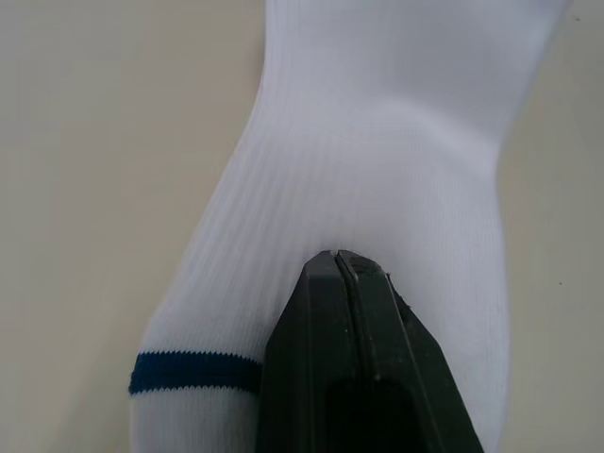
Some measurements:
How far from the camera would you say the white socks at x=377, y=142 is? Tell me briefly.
About 11.7cm.
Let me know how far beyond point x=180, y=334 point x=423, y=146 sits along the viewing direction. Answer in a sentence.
Point x=423, y=146 is farther by 4.5cm.
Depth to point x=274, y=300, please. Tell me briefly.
Approximately 8.4cm.
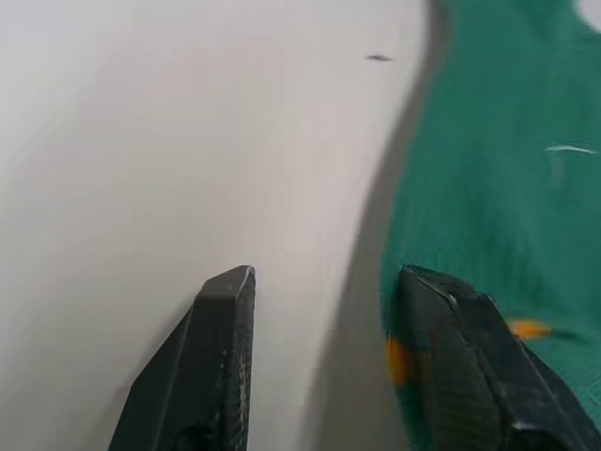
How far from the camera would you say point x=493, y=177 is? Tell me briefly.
About 11.9cm.
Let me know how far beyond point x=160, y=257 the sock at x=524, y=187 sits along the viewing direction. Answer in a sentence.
The sock at x=524, y=187 is farther by 2.2cm.
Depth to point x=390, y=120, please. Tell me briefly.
Approximately 14.5cm.
